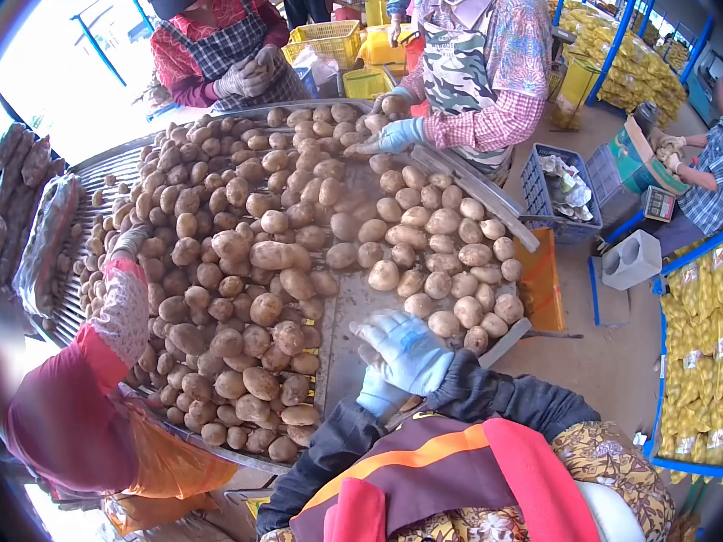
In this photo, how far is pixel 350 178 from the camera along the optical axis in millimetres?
675

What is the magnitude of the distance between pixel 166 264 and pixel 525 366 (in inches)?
57.59

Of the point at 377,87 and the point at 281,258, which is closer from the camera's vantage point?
the point at 281,258

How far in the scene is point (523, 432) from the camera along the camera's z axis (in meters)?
0.21

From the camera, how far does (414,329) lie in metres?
0.35

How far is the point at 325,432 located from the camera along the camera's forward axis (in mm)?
327

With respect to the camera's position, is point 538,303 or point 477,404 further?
point 538,303

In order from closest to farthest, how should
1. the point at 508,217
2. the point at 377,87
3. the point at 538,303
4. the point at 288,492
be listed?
the point at 288,492
the point at 508,217
the point at 538,303
the point at 377,87

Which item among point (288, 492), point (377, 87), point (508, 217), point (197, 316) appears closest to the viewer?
point (288, 492)

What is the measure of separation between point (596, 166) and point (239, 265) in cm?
162.4

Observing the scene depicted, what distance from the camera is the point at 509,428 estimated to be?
21.2cm

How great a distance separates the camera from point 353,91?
1.07 metres

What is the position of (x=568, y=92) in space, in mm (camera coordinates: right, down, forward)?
(1378, -1211, 1171)

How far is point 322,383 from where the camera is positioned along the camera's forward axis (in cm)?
53.9

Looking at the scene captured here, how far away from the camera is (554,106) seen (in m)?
1.38

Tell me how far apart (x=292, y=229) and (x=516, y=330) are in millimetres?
526

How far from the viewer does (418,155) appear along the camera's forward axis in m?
0.67

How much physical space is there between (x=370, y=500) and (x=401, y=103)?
0.73 m

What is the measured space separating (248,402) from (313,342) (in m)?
0.18

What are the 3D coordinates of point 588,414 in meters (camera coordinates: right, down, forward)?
(0.277, 0.178, 0.218)

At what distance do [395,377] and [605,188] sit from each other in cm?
142.2

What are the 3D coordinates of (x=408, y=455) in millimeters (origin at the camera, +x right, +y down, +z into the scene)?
(47, 196, 243)

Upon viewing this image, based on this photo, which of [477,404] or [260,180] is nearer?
[477,404]
